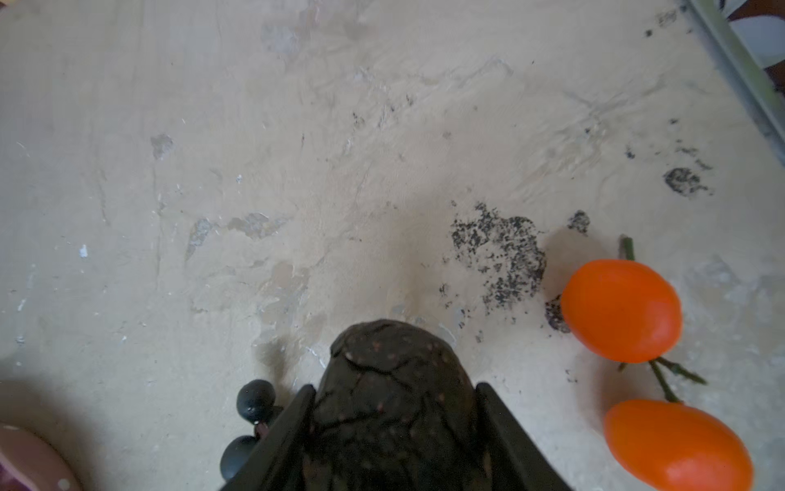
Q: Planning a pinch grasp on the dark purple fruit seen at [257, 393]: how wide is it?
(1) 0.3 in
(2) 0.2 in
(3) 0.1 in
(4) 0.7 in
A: 4
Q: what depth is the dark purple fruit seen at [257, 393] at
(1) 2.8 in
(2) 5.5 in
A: 2
